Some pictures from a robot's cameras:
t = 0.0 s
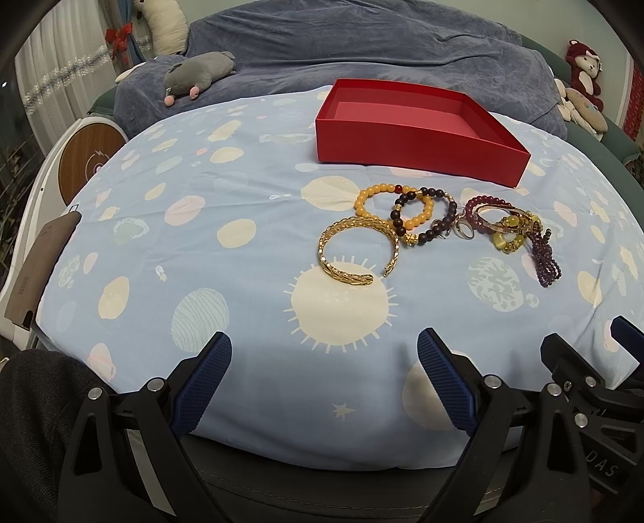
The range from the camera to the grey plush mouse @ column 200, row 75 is 757 mm.
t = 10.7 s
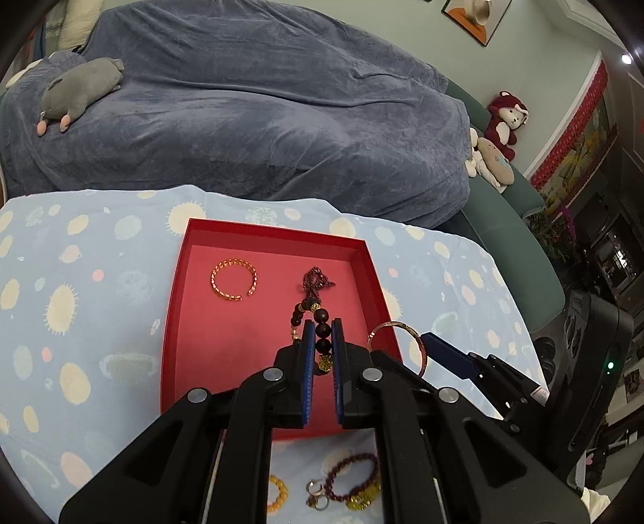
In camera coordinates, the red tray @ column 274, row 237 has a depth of 318 mm.
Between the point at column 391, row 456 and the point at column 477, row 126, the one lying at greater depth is the point at column 477, row 126.
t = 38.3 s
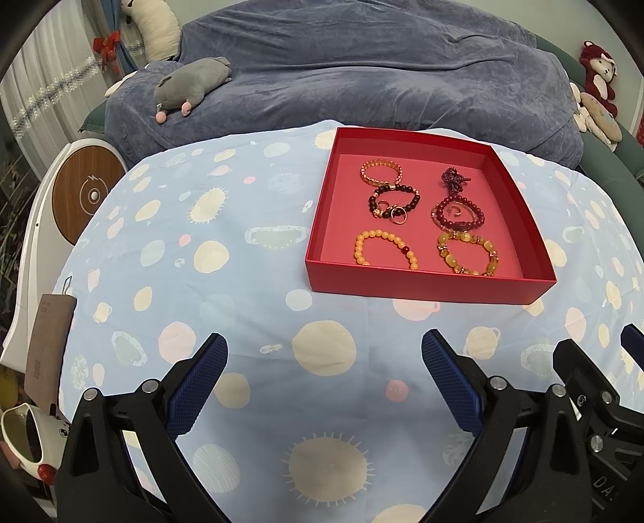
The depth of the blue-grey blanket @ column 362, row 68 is 812 mm.
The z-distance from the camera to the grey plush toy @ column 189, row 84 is 705 mm.
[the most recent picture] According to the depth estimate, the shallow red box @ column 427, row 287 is 193 mm from the camera.
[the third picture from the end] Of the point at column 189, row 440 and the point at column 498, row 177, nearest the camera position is the point at column 189, row 440.
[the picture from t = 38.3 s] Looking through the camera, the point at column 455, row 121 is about 683 mm away.
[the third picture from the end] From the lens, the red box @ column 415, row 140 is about 210 mm away.
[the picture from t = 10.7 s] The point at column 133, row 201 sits 303 mm from the camera.
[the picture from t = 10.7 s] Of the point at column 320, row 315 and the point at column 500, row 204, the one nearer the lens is the point at column 320, row 315.
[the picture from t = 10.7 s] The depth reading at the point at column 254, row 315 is 277 mm.
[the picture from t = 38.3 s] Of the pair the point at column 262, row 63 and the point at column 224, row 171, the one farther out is the point at column 262, row 63.
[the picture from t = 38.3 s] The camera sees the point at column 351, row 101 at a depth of 700 mm.
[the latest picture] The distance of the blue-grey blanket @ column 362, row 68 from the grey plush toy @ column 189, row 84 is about 725 mm.
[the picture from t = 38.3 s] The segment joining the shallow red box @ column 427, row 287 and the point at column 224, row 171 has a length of 346 mm.
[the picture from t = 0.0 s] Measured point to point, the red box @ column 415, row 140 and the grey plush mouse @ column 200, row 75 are 1078 mm apart.
